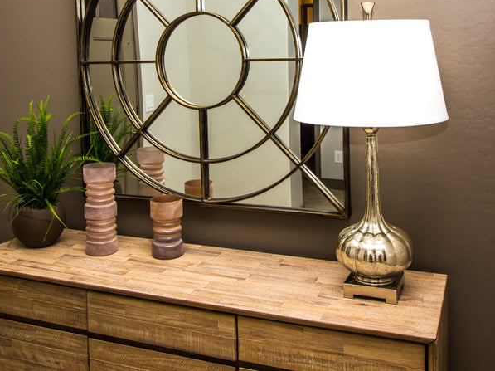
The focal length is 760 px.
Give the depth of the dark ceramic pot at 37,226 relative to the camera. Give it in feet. 7.4 feet.
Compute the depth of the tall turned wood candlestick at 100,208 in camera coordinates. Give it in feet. 7.2 feet.
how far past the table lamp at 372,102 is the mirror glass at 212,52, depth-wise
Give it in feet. 1.6 feet.
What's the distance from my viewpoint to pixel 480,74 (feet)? 6.6 feet.
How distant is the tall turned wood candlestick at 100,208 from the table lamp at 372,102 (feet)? 3.0 feet.
